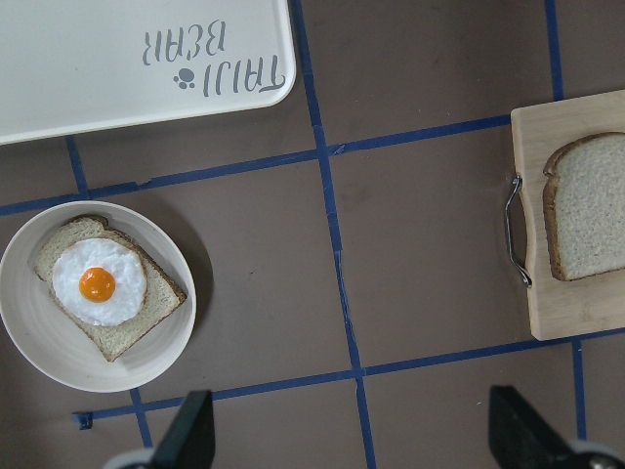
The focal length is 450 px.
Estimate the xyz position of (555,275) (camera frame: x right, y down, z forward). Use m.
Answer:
(0.240, 0.044, 0.456)

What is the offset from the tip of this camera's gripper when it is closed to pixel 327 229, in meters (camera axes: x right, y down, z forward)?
(-0.001, -0.062, 0.305)

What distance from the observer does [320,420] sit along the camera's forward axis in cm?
50.2

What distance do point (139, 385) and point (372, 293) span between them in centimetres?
26.1

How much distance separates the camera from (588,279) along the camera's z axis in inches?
18.20

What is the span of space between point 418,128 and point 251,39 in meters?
0.183

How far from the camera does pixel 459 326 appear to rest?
483 mm

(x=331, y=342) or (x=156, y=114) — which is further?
(x=331, y=342)

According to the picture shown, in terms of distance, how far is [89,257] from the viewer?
1.460 feet

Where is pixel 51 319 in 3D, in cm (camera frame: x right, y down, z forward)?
(-28.2, 9.3, 47.6)

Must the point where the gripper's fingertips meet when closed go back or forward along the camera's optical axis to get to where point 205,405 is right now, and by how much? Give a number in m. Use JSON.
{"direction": "back", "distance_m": 0.024}

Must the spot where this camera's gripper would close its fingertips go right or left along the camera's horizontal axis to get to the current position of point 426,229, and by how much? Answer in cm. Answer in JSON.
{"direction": "right", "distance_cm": 10.1}

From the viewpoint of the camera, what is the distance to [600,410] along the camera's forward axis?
19.72 inches

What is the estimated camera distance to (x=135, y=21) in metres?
0.429

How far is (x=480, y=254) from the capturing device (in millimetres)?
470

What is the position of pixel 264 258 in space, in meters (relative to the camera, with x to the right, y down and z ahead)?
(-0.056, 0.028, 0.470)

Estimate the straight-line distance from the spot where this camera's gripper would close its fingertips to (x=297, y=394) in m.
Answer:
0.359

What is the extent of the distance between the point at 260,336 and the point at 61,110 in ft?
0.993

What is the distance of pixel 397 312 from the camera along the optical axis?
0.480 m

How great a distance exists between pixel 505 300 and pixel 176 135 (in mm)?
380

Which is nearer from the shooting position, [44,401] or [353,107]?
[353,107]

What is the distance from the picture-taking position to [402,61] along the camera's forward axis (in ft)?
1.434

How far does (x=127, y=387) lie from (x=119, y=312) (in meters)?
0.084

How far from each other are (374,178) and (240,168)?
0.443 feet

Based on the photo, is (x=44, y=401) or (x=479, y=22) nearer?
(x=479, y=22)

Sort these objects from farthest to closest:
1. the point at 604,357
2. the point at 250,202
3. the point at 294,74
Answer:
1. the point at 604,357
2. the point at 250,202
3. the point at 294,74

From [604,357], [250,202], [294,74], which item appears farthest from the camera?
[604,357]
